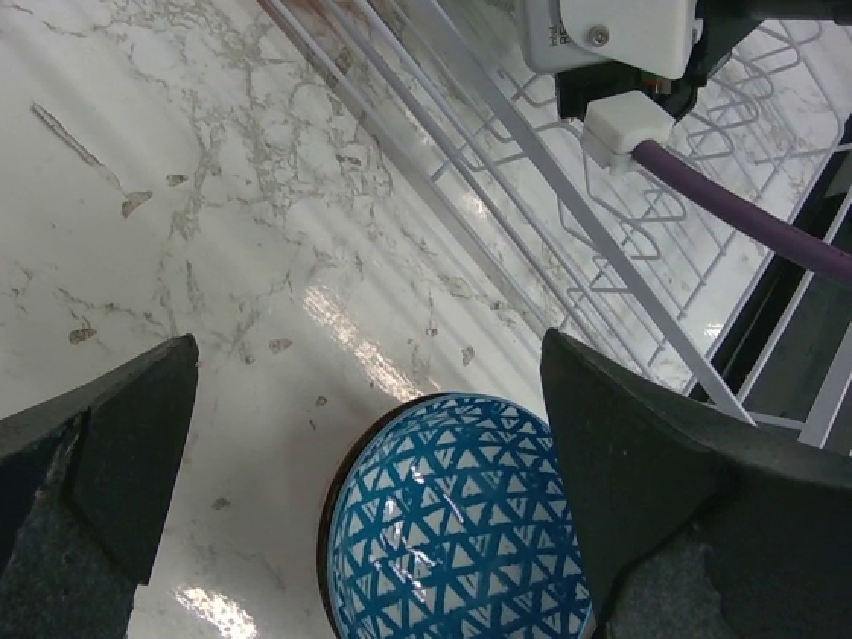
Question: Moving the dish rack near [586, 277] toward the blue bowl near [448, 540]: is that a move to the left or to the right in this view?
Answer: left

Question: I need the image direction: is the blue bowl near [448, 540] up or down from the dish rack near [586, 277] in this shot?
Answer: down

